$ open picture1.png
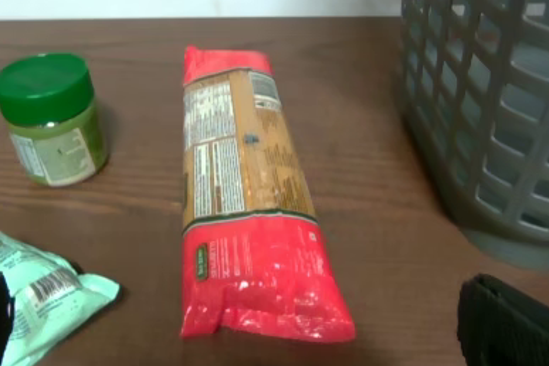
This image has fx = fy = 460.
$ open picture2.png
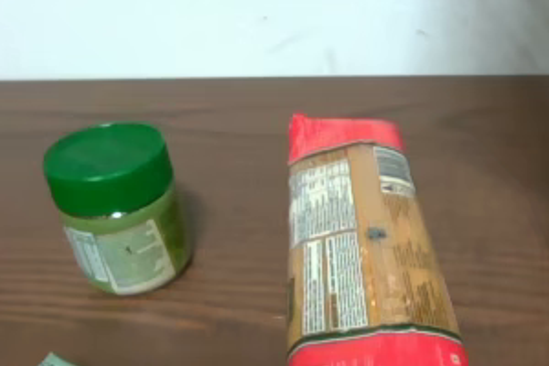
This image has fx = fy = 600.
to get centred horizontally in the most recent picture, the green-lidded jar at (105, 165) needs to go right.
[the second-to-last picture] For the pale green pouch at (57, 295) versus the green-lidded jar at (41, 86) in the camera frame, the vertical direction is down.
